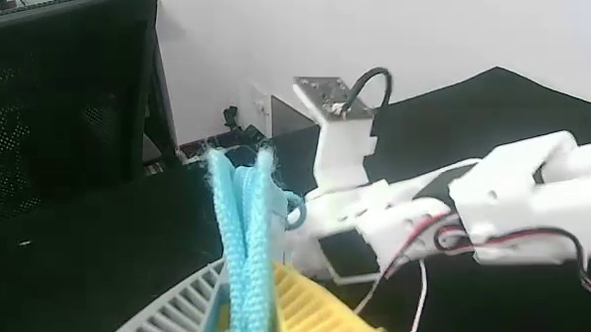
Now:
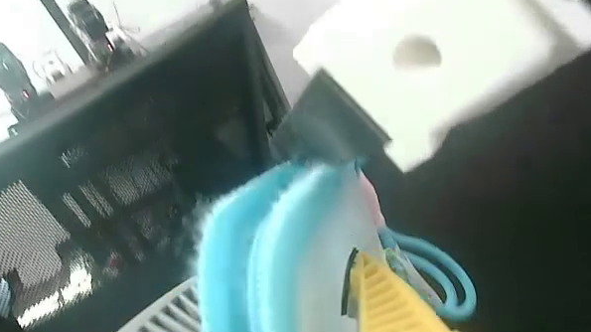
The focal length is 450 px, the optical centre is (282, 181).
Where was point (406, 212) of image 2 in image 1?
hidden
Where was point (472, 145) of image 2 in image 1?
hidden
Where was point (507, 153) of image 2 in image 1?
hidden
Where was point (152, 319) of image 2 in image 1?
on the gripper
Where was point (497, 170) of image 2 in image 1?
hidden
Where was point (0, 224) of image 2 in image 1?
out of view
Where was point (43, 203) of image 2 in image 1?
out of view
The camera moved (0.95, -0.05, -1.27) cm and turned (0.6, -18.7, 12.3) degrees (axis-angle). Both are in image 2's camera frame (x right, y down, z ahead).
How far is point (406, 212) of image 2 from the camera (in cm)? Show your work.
Match in image 1: hidden, so can't triangulate
Depth by eye: about 44.9 cm
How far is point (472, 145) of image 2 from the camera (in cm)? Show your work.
Match in image 1: hidden, so can't triangulate
Depth by eye: about 48.9 cm
